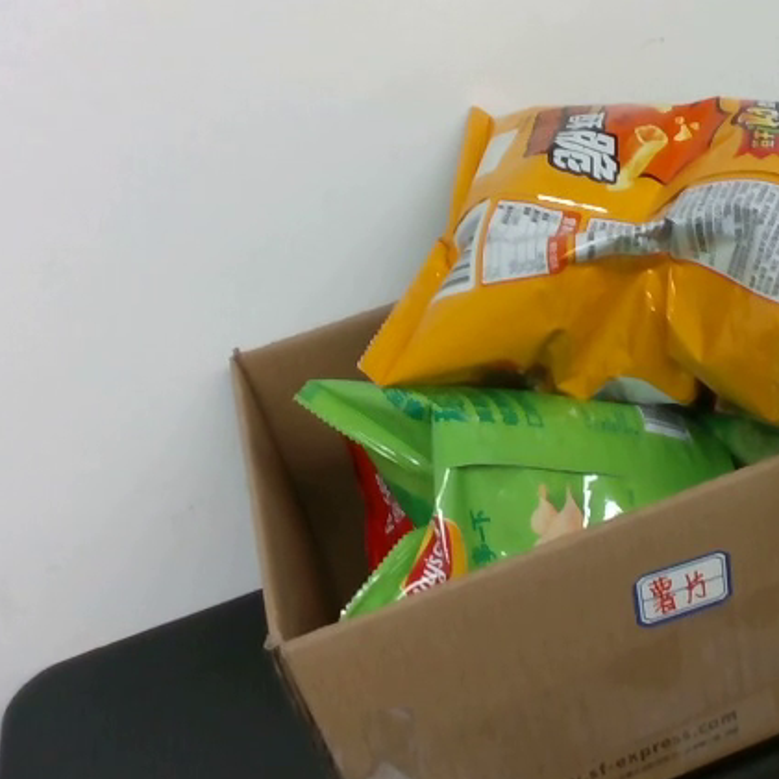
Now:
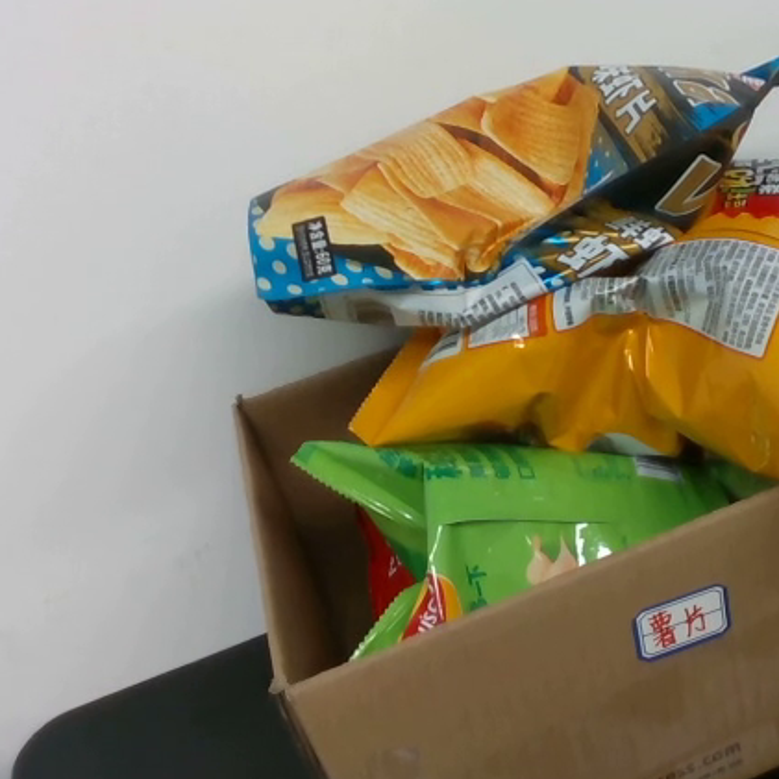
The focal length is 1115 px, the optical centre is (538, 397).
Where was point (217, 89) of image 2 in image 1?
[230, 17]
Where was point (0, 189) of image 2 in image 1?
[6, 113]
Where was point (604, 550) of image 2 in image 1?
[610, 504]
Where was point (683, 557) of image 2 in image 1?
[690, 515]
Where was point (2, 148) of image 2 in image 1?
[9, 70]
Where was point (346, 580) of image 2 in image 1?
[347, 525]
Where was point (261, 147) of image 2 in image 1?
[274, 79]
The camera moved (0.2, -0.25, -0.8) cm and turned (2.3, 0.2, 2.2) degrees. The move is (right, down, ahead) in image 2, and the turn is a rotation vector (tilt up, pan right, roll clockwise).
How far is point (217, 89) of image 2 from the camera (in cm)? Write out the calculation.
Match in image 1: (230, 17)
Lens distortion: small
Corrected for the turn = (230, 17) rotated by (-2.3, -0.2, -2.2) degrees = (216, 78)
Parallax in y = 78 − 89 = -11 px
Pixels from centre = 78 − 397 = -319 px
Depth = (focal length × move down − pixels from centre × move ahead) / parallax = (1115 × (-0.25) − (-319) × (-0.8)) / (-11) = (-278.75 − 255.2) / (-11) = -533.95 / (-11) = 48.5 cm
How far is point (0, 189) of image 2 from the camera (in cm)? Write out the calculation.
Match in image 1: (6, 113)
Lens distortion: small
Corrected for the turn = (6, 113) rotated by (-2.3, -0.2, -2.2) degrees = (-4, 180)
Parallax in y = 180 − 189 = -9 px, too small to triangulate
Depth ≈ 47.9 cm
